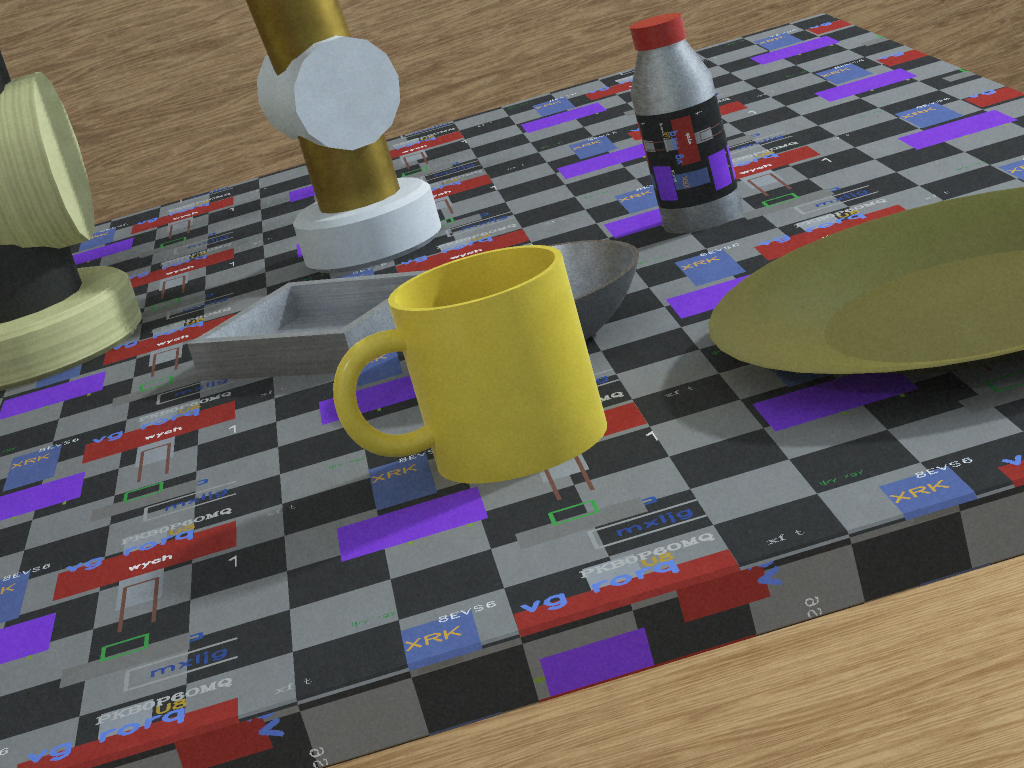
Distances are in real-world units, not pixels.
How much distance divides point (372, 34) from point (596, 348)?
2.37 meters

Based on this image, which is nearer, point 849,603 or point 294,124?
point 849,603

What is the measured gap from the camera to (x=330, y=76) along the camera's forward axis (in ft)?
4.19

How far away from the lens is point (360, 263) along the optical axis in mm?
1308

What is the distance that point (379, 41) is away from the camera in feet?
10.93

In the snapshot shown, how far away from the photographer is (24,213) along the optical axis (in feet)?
4.09

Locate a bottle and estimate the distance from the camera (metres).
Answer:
(681, 129), 1.167 metres

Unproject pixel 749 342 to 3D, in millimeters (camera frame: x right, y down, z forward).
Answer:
(106, -19, 927)

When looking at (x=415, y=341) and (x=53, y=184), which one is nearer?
(x=415, y=341)

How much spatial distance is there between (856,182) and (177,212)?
0.65m

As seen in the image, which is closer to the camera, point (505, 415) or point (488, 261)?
point (505, 415)

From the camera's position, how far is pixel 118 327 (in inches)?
50.76

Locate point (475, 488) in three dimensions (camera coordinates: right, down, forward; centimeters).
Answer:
(-1.6, 4.5, 89.1)

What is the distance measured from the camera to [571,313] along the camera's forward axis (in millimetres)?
894

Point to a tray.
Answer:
[298, 314]

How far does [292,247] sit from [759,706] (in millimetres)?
865

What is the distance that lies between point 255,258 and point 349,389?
1.801ft

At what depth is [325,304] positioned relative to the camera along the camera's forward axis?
1.21 metres

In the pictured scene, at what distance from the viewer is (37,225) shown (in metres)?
1.26
